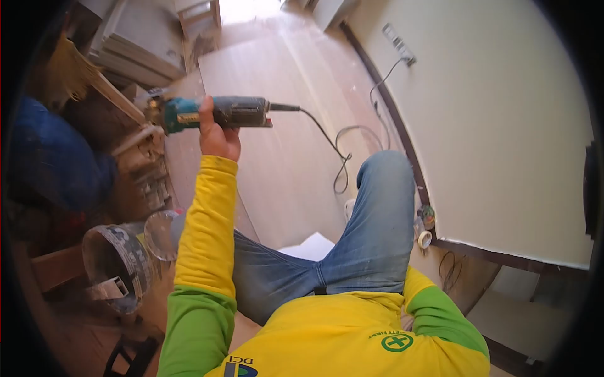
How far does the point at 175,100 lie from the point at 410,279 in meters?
0.646

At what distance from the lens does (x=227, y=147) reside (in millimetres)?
304

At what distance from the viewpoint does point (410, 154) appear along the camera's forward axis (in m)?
0.890

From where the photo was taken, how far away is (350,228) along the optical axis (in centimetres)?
43.6

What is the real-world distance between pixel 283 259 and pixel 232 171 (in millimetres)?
234

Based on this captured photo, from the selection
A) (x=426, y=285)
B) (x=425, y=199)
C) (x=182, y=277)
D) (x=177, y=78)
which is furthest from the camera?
(x=425, y=199)

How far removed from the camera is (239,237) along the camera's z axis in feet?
1.266

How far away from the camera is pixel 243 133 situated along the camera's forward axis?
0.744 meters

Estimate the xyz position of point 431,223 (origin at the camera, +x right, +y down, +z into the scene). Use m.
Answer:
(0.702, 0.181, 0.890)

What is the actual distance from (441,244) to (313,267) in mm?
892

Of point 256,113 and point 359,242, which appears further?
point 359,242

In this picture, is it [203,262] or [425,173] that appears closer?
[203,262]

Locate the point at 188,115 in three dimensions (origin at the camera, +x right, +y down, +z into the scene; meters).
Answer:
(-0.203, -0.132, 0.284)

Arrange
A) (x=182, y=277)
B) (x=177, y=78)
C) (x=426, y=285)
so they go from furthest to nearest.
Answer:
(x=177, y=78) > (x=426, y=285) > (x=182, y=277)

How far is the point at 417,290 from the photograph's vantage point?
0.359 metres

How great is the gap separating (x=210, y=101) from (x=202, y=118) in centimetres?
3.2

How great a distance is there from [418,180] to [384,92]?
1.615ft

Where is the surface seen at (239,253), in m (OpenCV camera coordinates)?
(-0.128, 0.128, 0.362)

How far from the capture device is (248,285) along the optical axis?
1.138ft

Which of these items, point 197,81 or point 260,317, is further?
point 197,81

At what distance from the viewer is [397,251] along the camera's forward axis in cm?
36.4

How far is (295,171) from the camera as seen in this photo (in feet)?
2.586

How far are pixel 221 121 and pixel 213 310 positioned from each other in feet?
1.020
